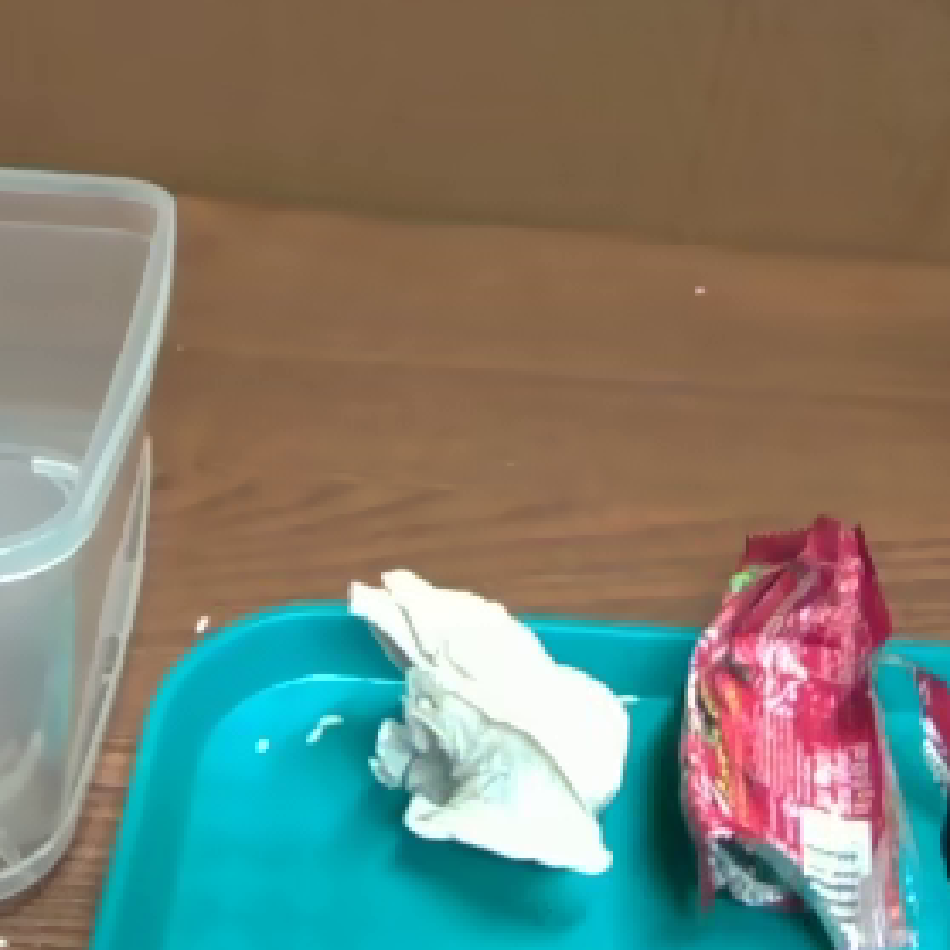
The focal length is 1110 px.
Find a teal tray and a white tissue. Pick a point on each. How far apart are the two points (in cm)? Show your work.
Teal tray: pixel (274, 880), depth ≈ 26.1 cm
White tissue: pixel (502, 747), depth ≈ 25.9 cm
Gap across the image ≈ 6.3 cm
Depth gap = 26.1 − 25.9 = 0.2 cm
Straight-line distance = √(gap across the image² + depth gap²) = √(6.3² + 0.2²) = 6.3 cm
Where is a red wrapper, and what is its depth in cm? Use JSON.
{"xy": [788, 788], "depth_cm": 28.2}
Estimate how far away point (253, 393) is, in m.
0.45
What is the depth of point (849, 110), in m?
0.60
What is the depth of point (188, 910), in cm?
25.2
